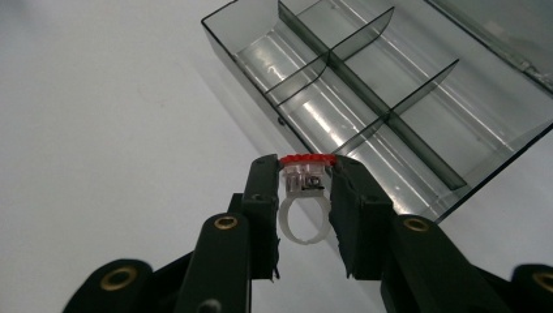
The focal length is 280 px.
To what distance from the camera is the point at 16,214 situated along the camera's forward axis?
0.665 ft

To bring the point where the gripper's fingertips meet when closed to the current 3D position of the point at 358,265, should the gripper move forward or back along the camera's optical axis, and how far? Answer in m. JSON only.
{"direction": "back", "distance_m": 0.041}

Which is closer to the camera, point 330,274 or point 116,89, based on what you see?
point 330,274

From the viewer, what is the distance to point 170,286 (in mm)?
60

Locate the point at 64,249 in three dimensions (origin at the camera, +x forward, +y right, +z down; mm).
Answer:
(191, -144, 64)

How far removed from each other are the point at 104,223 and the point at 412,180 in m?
0.208

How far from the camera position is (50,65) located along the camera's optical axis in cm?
24.5

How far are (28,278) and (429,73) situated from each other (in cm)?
31.1

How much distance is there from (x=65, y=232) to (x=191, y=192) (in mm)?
92

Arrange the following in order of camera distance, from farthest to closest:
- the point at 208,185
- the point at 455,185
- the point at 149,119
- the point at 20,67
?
the point at 20,67, the point at 149,119, the point at 208,185, the point at 455,185

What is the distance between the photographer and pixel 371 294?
6.43 inches

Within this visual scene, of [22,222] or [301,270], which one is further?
[22,222]

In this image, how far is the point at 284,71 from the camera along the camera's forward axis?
0.714 feet

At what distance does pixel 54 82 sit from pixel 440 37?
0.303 metres

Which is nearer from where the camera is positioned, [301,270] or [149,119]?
[301,270]

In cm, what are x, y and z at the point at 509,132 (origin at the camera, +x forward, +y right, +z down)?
(18.2, 15.1, -1.5)

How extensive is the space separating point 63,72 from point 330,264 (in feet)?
0.870

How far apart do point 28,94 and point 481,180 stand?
336 mm

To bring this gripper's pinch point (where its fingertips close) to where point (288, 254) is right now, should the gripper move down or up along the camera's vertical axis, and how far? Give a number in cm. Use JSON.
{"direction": "down", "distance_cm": 5.5}

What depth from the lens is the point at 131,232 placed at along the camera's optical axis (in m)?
0.190

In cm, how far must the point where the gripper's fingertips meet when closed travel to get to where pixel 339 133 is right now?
9.5

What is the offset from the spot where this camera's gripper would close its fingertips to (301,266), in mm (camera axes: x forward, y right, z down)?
(60, 7, 61)

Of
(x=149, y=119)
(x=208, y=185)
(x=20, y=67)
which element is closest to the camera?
(x=208, y=185)

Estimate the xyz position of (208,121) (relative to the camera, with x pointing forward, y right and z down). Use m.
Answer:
(0.211, -0.051, -0.026)

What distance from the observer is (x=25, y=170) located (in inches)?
8.42

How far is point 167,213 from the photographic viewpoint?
0.192m

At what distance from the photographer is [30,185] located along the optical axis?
0.686 feet
